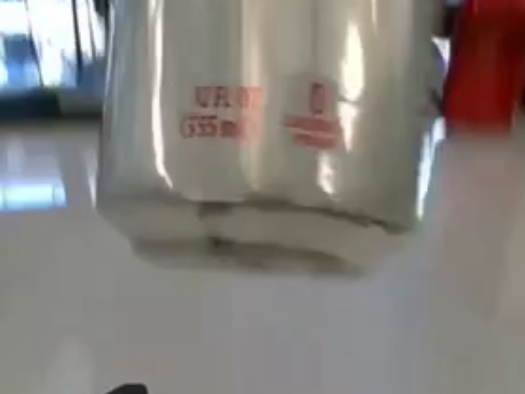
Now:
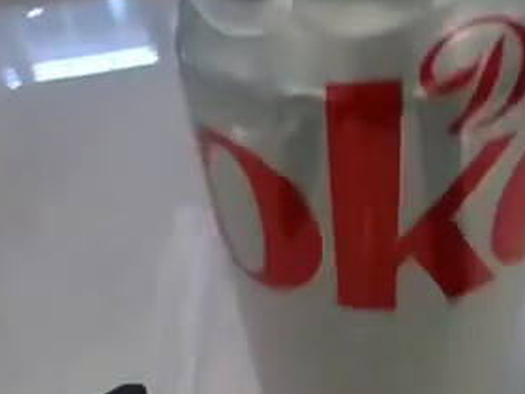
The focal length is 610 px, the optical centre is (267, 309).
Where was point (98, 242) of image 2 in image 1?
[58, 319]
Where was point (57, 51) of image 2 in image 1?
[10, 176]
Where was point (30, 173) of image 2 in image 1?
out of view
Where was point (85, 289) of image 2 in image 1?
[49, 351]
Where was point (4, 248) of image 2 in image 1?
out of view
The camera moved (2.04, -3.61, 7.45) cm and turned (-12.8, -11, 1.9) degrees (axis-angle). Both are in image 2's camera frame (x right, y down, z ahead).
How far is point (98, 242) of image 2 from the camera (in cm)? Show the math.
Same point in image 1: (58, 319)
Lens distortion: small
Corrected for the turn = (58, 319) rotated by (12.8, 11, -1.9) degrees = (178, 188)
Shift in x = 178 - 98 = 80 px
Pixels from centre = 178 - 267 = -89 px
Depth = (focal length * move right - pixels from centre * move ahead) / shift = (610 * 2.04 - (-89) * 7.45) / 80 = (1244.4 - (-663.05)) / 80 = 1907.45 / 80 = 23.8 cm
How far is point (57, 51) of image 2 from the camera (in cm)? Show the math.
Same point in image 1: (10, 176)
Lens distortion: small
Corrected for the turn = (10, 176) rotated by (12.8, 11, -1.9) degrees = (119, 44)
Shift in x = 119 - 57 = 62 px
Pixels from centre = 119 - 267 = -148 px
Depth = (focal length * move right - pixels from centre * move ahead) / shift = (610 * 2.04 - (-148) * 7.45) / 62 = (1244.4 - (-1102.6)) / 62 = 2347 / 62 = 37.9 cm
